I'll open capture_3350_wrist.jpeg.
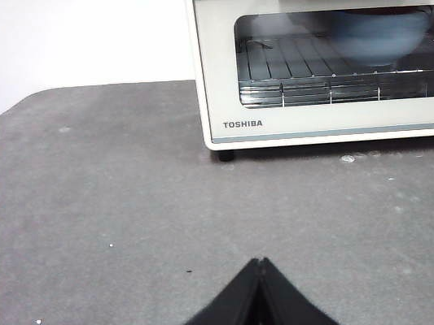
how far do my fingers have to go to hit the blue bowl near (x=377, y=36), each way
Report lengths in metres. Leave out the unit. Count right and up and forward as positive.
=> (0.111, 0.089, 0.278)
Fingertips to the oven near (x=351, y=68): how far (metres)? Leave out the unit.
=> 0.305
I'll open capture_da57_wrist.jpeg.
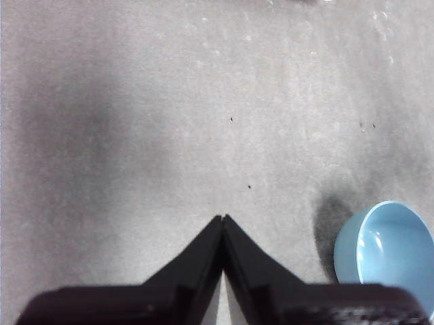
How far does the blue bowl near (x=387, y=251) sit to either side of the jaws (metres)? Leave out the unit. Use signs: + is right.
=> 0.185
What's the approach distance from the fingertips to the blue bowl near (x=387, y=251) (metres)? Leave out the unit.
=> 0.188
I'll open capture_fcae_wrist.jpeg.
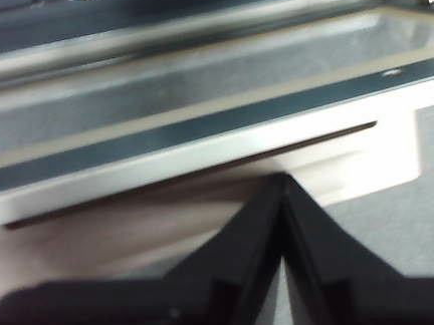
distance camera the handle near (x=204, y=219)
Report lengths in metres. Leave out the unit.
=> 0.141
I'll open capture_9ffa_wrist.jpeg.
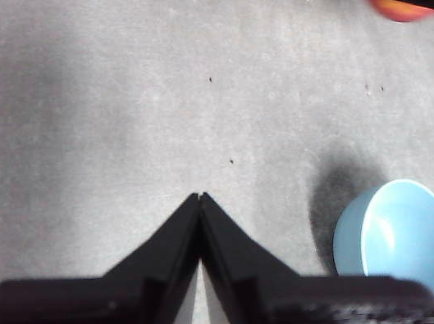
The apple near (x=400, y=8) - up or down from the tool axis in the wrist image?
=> up
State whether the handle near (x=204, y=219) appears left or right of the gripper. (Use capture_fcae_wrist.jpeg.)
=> left
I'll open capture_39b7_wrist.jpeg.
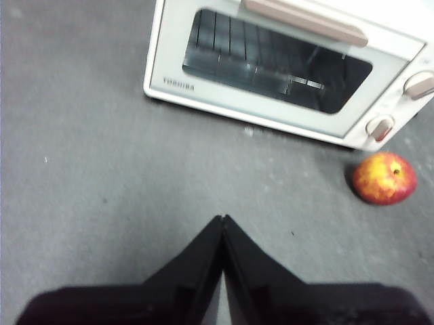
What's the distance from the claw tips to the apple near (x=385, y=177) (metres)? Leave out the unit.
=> 0.361
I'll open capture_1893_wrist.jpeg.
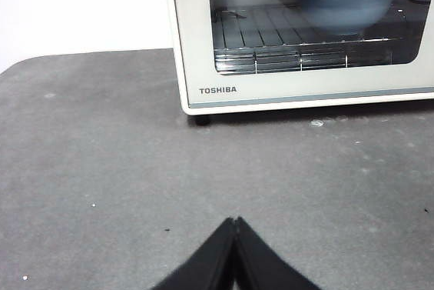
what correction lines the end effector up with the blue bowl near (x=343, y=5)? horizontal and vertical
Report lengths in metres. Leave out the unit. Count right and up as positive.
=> (0.108, 0.091)
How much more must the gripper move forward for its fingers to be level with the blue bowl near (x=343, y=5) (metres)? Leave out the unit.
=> 0.276
